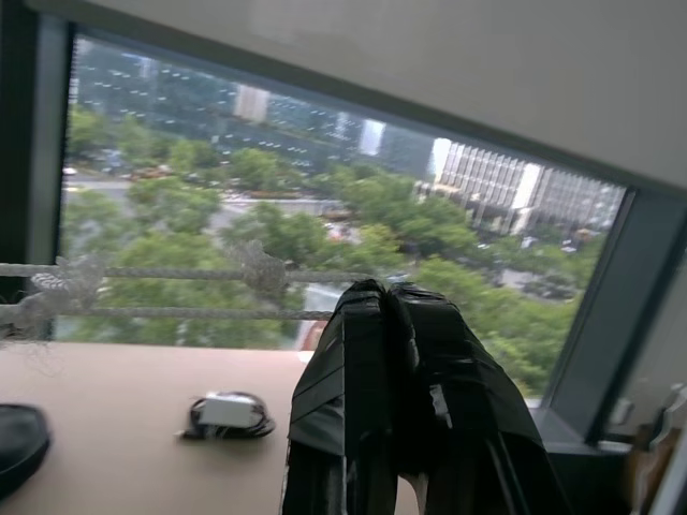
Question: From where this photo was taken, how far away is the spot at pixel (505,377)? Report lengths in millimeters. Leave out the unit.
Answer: 64

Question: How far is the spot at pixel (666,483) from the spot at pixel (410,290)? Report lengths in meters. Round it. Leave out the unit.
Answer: 1.02

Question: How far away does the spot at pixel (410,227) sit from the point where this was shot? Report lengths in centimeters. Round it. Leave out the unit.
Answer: 86

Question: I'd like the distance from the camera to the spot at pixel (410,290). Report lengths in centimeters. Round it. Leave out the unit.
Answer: 9

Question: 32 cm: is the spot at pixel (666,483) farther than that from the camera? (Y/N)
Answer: Y

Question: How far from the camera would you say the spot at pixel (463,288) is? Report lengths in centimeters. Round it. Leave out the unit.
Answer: 92

